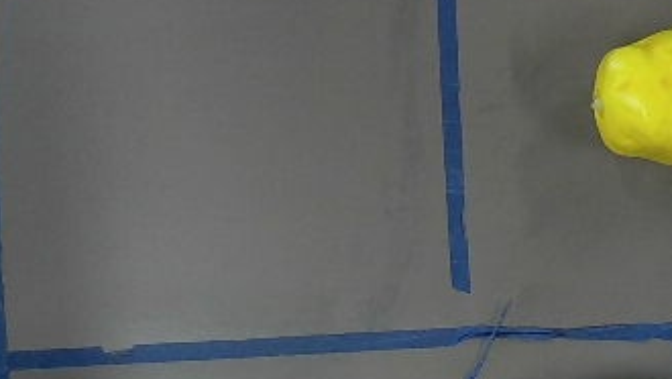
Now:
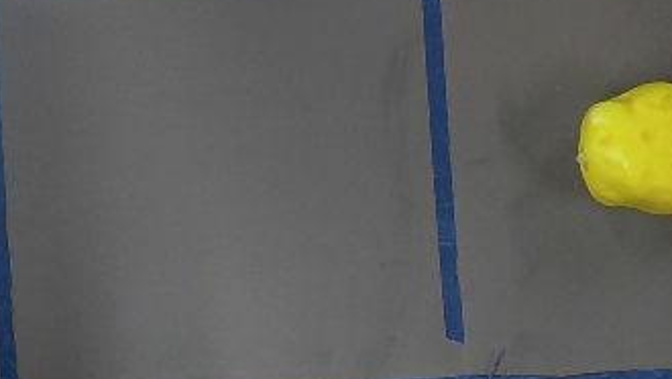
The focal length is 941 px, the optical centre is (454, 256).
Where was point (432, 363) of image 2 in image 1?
[437, 313]
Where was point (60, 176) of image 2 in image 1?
[53, 112]
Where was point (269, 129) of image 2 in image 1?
[274, 69]
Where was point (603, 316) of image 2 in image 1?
[611, 269]
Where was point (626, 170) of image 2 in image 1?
[643, 117]
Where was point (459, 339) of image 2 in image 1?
[465, 289]
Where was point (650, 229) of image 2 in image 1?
[661, 181]
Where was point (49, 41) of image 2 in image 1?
out of view
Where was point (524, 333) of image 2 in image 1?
[531, 284]
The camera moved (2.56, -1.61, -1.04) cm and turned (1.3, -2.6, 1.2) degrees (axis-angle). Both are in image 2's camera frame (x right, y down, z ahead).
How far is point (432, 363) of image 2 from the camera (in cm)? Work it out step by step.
Same point in image 1: (437, 313)
Lens distortion: small
Without the rotation = (437, 313) rotated by (-1.3, 2.6, -1.2) degrees = (481, 334)
Disparity in x = 481 − 432 = 49 px
Pixels from centre = 481 − 454 = 27 px
Depth = (focal length × move right − pixels from centre × move ahead) / disparity = (941 × 2.56 − 27 × (-1.04)) / 49 = (2408.96 − (-28.08)) / 49 = 2437.04 / 49 = 49.7 cm
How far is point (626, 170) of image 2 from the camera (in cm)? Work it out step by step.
Same point in image 1: (643, 117)
Lens distortion: small
Without the rotation = (643, 117) rotated by (-1.3, 2.6, -1.2) degrees = (684, 133)
Disparity in x = 684 − 626 = 58 px
Pixels from centre = 684 − 454 = 230 px
Depth = (focal length × move right − pixels from centre × move ahead) / disparity = (941 × 2.56 − 230 × (-1.04)) / 58 = (2408.96 − (-239.2)) / 58 = 2648.16 / 58 = 45.7 cm
